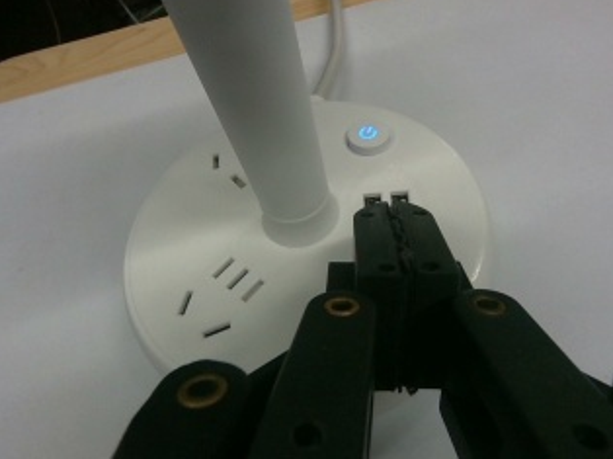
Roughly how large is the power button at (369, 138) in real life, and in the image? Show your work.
True span ≈ 1.4 cm
Edge pixels: (348, 138), (389, 138)
Span in the image = 389 − 348 = 41 px
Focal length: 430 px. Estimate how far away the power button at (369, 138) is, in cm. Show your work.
Depth = focal length × true span / span in the image = 430 × 1.4 / 41 = 14.7 cm
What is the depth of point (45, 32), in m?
1.163
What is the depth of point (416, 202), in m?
0.133
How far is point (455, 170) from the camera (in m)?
0.140
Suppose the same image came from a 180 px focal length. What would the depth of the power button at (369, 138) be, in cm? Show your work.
Depth = focal length × true span / span in the image = 180 × 1.4 / 41 = 6.1 cm
